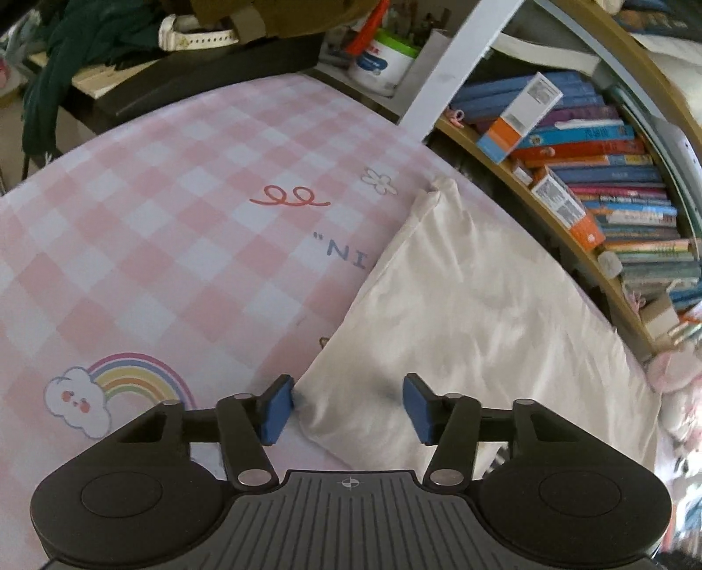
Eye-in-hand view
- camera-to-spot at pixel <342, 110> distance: 0.363 m
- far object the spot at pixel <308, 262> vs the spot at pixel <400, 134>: the spot at pixel <400, 134>
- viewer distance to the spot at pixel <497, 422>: 0.088 m
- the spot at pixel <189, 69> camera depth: 0.238 m
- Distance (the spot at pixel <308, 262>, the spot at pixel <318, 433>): 0.110 m
